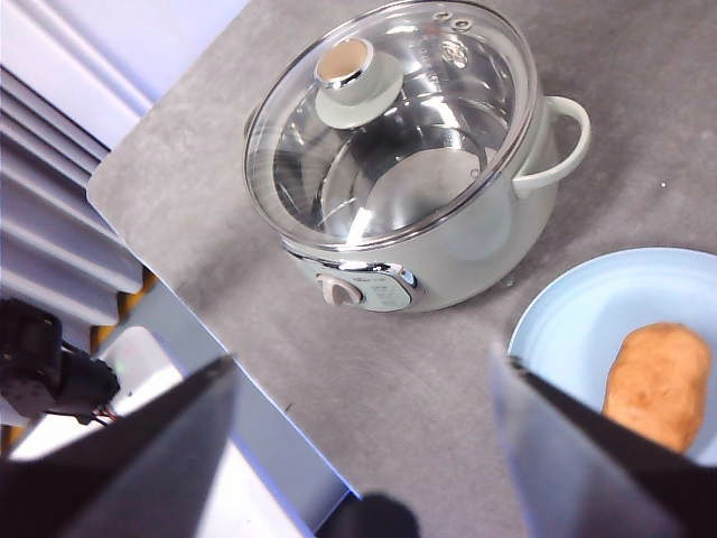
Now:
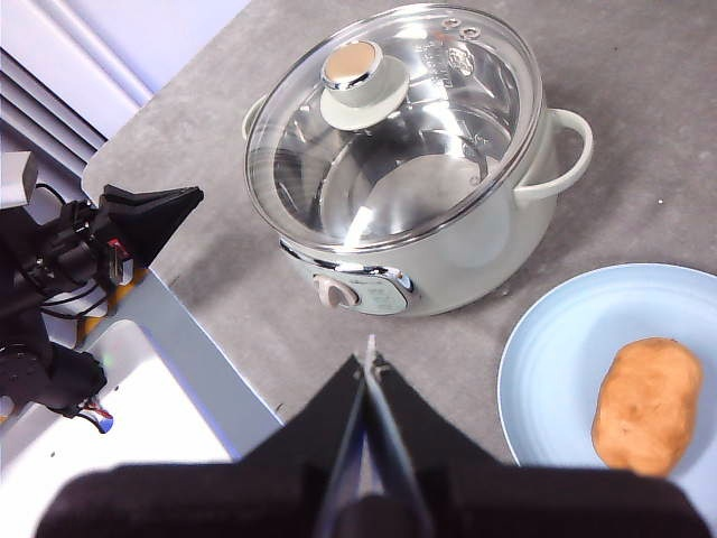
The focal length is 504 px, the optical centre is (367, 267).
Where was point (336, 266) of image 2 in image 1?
[339, 264]
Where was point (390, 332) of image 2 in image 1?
[396, 328]
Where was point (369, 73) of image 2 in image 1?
[361, 71]
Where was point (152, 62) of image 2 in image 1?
[151, 70]
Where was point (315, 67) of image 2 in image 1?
[309, 68]
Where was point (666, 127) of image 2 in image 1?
[665, 109]
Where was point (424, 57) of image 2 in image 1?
[417, 52]
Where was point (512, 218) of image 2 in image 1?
[512, 208]
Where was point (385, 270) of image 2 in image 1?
[388, 267]
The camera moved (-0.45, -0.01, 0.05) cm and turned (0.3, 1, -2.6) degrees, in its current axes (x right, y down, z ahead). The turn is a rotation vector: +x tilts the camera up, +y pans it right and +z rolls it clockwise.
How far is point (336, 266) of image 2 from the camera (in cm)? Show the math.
Same point in image 1: (339, 264)
Lens distortion: small
With the camera's turn undone = (339, 264) rotated by (-0.3, -1, 2.6) degrees = (330, 265)
Parallax in x = 330 − 336 = -6 px, too small to triangulate
Depth ≈ 37.4 cm
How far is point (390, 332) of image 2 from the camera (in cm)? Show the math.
Same point in image 1: (396, 328)
Lens distortion: small
With the camera's turn undone = (396, 328) rotated by (-0.3, -1, 2.6) degrees = (384, 332)
Parallax in x = 384 − 390 = -6 px, too small to triangulate
Depth ≈ 45.6 cm
